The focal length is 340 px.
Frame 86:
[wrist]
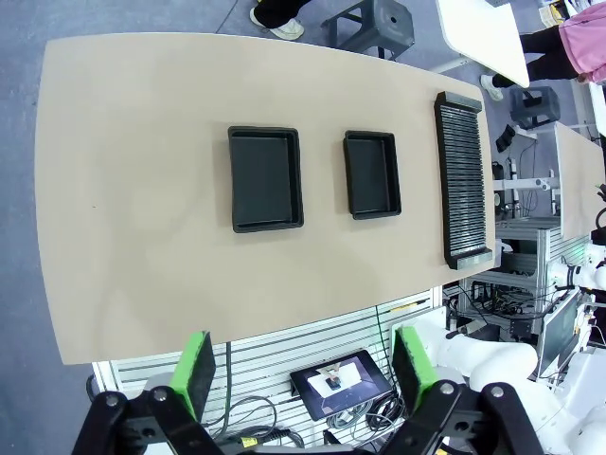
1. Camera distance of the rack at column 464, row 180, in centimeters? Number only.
88
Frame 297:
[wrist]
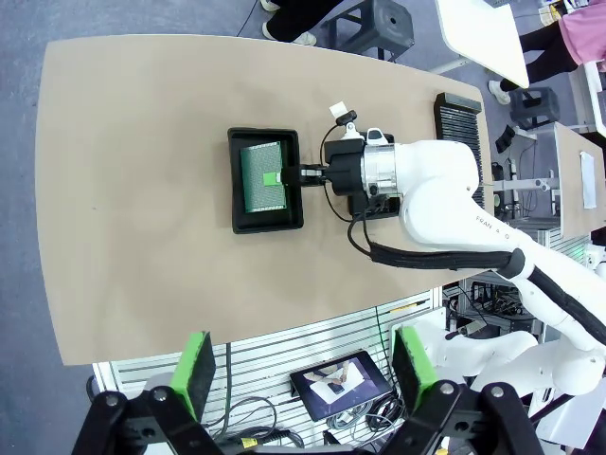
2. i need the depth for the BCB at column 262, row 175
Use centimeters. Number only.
60
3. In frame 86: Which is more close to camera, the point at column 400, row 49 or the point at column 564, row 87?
point at column 400, row 49
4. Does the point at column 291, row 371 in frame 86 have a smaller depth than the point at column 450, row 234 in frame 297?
nope
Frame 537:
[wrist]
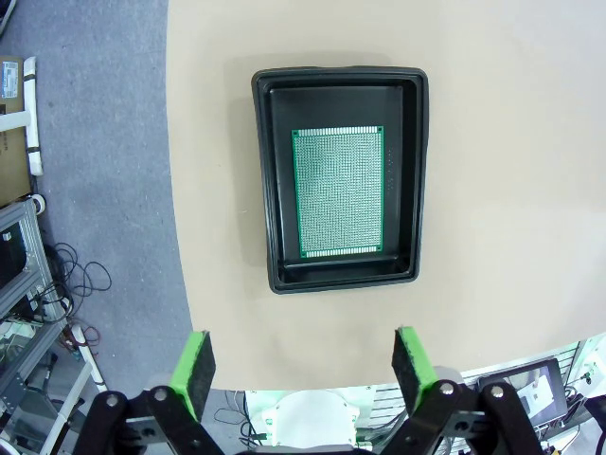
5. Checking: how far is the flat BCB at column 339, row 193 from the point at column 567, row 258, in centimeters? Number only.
33
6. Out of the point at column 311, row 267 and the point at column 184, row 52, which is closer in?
point at column 184, row 52
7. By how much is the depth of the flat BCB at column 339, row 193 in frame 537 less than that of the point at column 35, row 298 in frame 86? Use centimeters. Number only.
80
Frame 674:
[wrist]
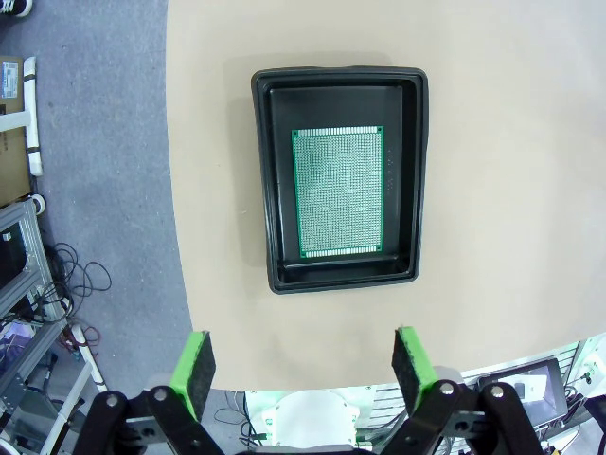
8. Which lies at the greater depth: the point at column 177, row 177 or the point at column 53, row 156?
point at column 53, row 156
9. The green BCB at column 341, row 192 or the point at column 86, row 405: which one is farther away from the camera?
point at column 86, row 405
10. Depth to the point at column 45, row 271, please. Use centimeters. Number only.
111
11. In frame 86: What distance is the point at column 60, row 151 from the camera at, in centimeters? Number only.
47
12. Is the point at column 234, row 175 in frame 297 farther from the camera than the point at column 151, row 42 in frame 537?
nope
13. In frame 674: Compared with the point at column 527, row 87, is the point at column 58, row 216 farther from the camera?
yep
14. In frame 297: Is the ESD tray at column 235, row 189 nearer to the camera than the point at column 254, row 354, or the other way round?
ESD tray at column 235, row 189
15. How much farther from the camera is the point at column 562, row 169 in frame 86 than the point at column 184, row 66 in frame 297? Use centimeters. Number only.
78
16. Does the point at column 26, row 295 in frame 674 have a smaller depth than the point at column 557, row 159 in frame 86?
yep
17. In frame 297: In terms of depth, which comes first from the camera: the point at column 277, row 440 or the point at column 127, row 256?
point at column 127, row 256
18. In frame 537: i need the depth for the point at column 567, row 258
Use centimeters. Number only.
35
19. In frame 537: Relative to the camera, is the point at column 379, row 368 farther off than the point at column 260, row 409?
nope
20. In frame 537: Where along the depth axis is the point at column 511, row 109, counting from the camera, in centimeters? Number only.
28
